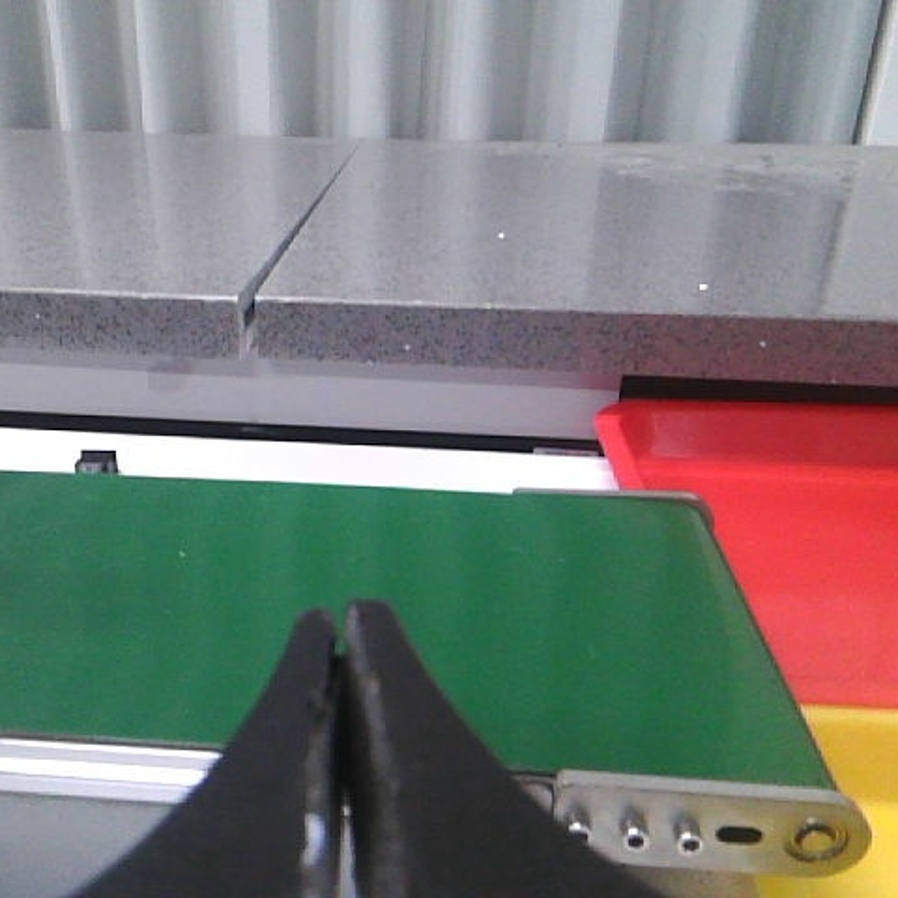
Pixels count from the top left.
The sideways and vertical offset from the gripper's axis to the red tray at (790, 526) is 23.3 centimeters to the right and 14.9 centimeters down.
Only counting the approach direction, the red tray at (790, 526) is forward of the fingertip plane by 34.2 centimeters.
